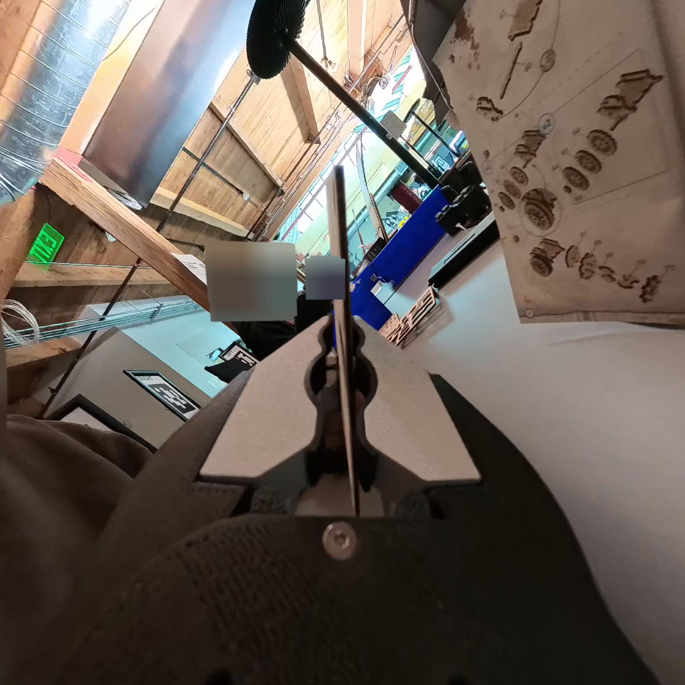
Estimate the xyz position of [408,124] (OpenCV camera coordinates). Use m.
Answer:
(1.142, -3.759, 4.960)

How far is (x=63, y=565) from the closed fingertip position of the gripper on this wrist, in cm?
35.4

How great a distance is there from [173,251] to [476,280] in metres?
2.223

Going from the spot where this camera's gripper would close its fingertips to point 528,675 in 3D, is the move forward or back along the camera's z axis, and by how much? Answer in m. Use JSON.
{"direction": "back", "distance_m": 0.115}

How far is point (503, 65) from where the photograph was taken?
0.131 meters

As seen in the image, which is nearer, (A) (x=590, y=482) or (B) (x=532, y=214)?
(A) (x=590, y=482)

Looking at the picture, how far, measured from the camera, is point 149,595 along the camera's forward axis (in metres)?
0.044

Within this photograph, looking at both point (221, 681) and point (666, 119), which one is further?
point (666, 119)

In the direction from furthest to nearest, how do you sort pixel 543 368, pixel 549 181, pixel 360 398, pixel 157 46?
pixel 157 46
pixel 360 398
pixel 543 368
pixel 549 181

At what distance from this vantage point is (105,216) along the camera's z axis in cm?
193.8

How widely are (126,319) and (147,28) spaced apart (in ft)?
10.665

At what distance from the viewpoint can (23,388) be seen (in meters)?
3.862

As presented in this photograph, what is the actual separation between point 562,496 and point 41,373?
5705mm

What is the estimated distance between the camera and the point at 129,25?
1.687 m

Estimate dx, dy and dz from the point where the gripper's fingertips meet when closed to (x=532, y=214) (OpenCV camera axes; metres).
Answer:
(0.102, -0.054, 0.002)

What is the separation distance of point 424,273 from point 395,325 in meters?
0.212

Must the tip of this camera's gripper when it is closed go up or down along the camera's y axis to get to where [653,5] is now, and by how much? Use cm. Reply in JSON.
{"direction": "up", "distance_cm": 8.6}

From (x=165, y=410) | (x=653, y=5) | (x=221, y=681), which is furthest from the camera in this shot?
(x=165, y=410)

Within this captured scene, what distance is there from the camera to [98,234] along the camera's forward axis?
10.907 ft

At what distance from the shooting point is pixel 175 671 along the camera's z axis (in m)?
0.037

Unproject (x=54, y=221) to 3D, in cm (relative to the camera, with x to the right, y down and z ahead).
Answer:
(-280.3, -117.4, 279.3)

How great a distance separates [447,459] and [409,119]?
574.4 cm

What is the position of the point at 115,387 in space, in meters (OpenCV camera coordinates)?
(-3.187, 0.632, 4.027)

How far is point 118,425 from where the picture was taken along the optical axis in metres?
0.808

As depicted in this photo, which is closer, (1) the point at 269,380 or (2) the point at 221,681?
(2) the point at 221,681

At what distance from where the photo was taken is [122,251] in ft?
12.559

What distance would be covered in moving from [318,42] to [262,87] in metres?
1.145
